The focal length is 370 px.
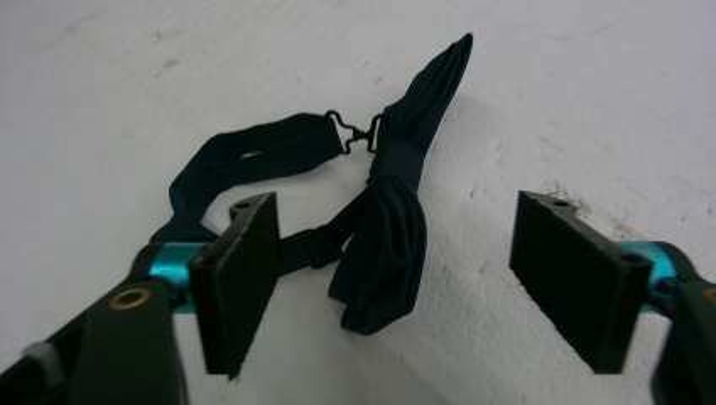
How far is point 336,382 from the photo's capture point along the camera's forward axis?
0.404 feet

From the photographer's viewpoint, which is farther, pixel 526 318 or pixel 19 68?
pixel 19 68

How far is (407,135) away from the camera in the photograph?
0.136m

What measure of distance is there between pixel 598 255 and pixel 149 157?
0.630 feet

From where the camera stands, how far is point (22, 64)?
23.5 cm

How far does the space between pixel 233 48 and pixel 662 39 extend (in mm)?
234

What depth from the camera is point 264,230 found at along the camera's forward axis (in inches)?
3.57

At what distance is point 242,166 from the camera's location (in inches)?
6.41

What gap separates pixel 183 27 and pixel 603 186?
25.4 centimetres

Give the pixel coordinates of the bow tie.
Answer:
(390,220)

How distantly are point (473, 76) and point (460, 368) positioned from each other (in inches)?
5.49

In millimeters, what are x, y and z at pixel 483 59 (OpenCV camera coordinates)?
(67, -75, 194)

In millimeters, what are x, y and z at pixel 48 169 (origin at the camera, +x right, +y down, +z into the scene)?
(-159, -17, 187)

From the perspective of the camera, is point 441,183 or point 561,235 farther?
point 441,183

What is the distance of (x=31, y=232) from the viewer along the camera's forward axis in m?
0.169

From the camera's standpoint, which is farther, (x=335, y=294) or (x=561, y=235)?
(x=335, y=294)

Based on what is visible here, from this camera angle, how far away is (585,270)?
73mm

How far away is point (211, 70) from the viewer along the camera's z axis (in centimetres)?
21.3
